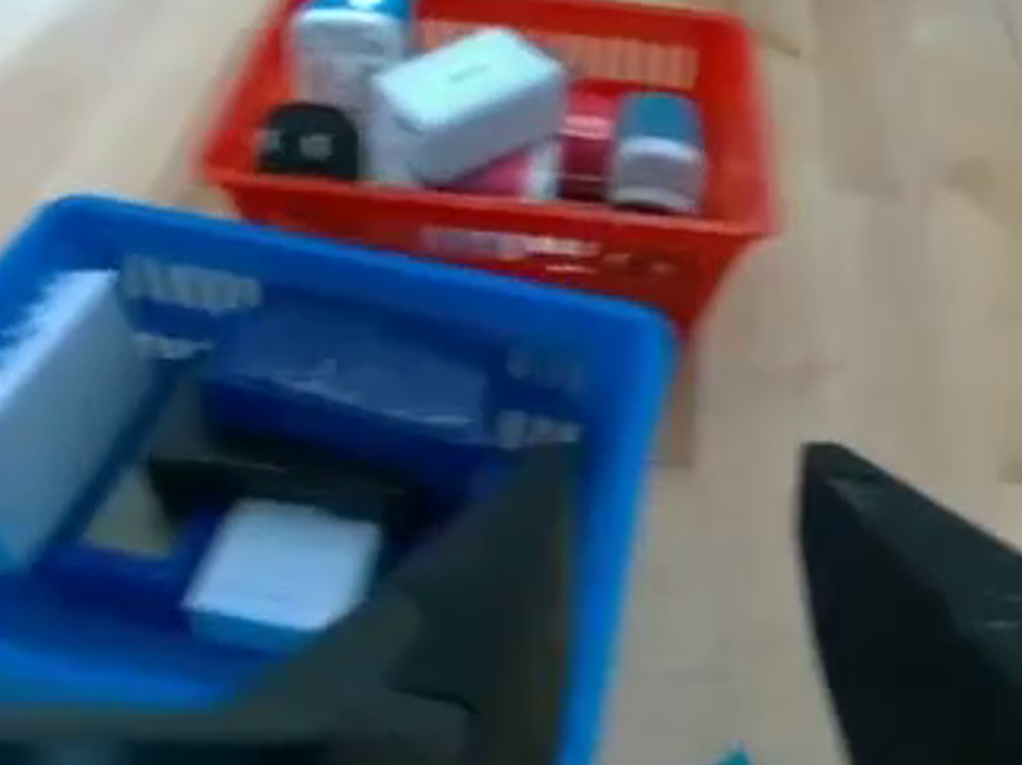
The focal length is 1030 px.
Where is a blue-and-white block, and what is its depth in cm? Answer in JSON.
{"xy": [284, 579], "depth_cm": 22.2}
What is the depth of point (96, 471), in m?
0.241
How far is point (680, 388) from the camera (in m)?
0.301
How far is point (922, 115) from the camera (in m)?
0.418
